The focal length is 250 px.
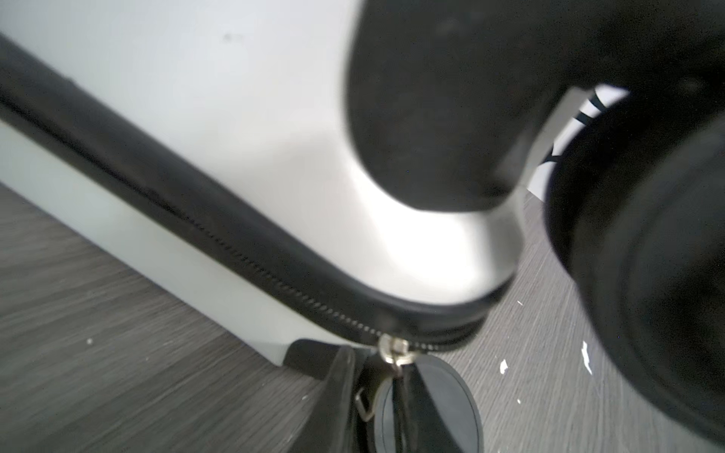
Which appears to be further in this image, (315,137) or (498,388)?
(498,388)

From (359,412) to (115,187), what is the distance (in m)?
0.10

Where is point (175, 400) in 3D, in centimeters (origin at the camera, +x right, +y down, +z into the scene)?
(-9.6, 8.4, 12.5)

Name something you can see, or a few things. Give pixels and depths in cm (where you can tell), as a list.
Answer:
- metal slider (394, 348): 7.2 cm
- zipper track (235, 255)

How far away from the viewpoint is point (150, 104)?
0.200 feet

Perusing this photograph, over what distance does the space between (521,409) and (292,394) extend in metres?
0.17

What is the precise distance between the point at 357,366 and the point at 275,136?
0.244 ft

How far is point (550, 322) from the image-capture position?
0.27 meters

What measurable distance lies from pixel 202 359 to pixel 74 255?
9.9 centimetres

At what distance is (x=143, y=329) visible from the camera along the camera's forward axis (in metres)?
0.14

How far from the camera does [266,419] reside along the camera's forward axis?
133 mm

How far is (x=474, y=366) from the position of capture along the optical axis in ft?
0.66

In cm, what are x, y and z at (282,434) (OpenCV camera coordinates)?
(-4.5, 10.5, 13.1)

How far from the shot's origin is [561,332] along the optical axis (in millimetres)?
263

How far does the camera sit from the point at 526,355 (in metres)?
0.23

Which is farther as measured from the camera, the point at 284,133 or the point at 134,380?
the point at 134,380

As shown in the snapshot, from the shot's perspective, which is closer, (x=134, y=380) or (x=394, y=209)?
(x=394, y=209)

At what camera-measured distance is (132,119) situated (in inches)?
2.55
